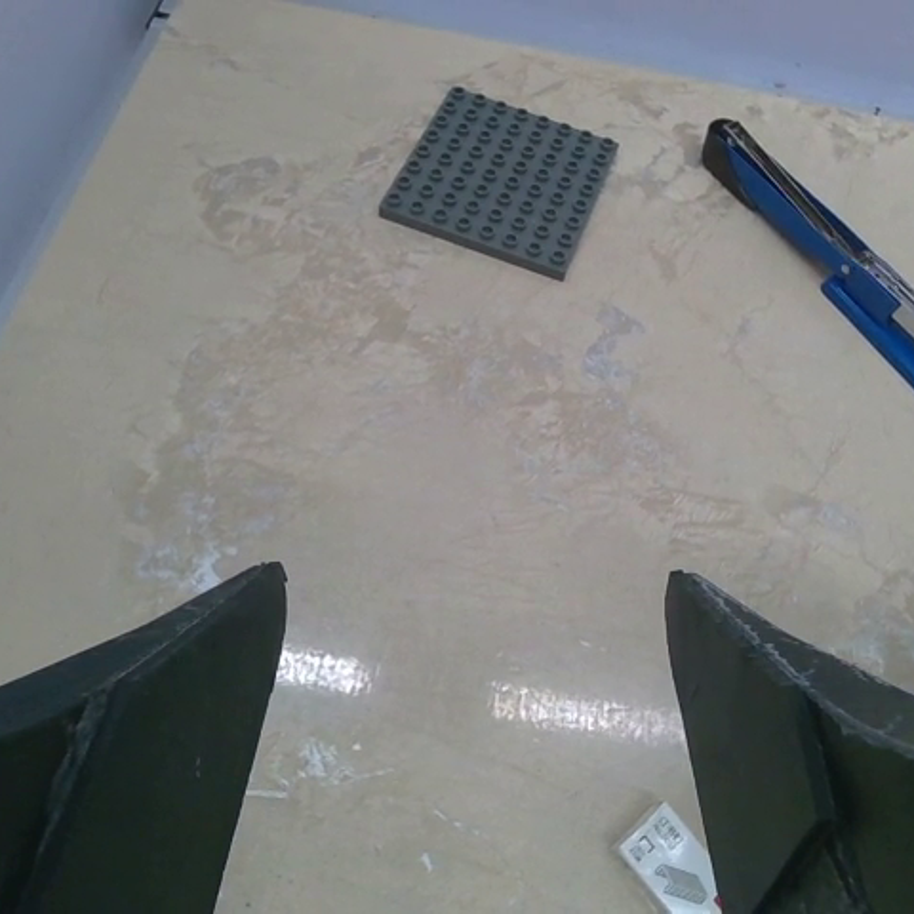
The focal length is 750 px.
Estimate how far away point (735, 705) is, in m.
0.104
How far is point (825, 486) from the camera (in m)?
0.432
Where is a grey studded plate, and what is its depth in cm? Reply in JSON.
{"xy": [497, 179], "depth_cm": 49.6}
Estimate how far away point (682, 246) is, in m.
0.499
